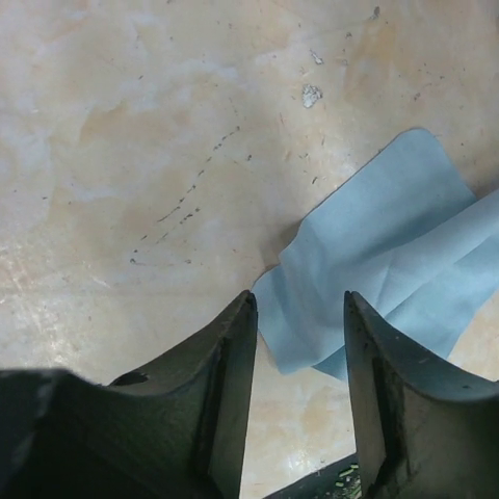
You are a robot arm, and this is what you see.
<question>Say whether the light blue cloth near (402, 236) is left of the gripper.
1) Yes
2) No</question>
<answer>2</answer>
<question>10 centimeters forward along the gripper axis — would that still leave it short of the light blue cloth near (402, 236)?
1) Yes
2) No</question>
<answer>2</answer>
